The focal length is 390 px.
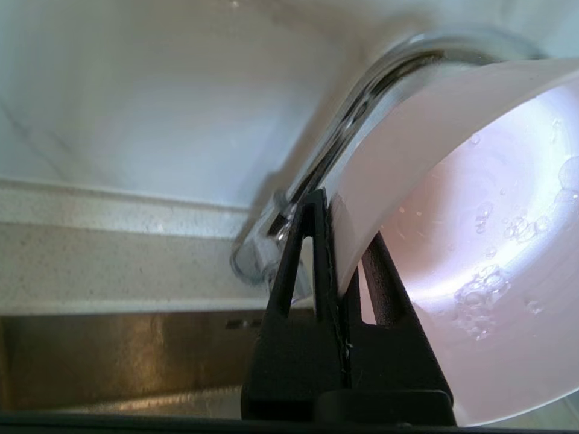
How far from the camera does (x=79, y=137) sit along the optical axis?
0.395 metres

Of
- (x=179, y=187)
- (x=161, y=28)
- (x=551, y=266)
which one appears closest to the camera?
(x=551, y=266)

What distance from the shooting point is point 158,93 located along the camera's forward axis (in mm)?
388

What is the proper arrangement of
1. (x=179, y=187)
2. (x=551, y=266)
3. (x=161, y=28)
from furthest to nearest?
(x=179, y=187) > (x=161, y=28) > (x=551, y=266)

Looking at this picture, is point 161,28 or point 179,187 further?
point 179,187

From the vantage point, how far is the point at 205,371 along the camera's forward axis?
52.0 cm

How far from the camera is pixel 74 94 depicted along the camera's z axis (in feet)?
1.192

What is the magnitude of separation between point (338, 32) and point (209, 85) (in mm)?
140

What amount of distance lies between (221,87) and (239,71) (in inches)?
0.99

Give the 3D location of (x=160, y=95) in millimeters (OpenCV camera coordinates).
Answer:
(-128, -121, 390)

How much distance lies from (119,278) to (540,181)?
385 mm

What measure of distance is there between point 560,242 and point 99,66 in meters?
0.370

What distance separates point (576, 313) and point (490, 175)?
0.068 m

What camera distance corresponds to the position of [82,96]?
36.7 centimetres

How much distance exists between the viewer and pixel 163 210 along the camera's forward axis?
48.4cm

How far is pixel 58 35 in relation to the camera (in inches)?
12.74

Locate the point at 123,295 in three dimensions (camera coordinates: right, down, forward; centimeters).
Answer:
(-16.9, 8.0, 39.8)

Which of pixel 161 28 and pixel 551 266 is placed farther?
pixel 161 28

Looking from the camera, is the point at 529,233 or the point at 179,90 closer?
the point at 529,233

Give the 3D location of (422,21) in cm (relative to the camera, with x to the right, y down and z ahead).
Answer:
(13.7, -20.1, 40.5)

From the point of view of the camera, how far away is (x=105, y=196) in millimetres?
448

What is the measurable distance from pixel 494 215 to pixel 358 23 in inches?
11.70

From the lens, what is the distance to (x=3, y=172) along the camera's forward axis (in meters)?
0.394
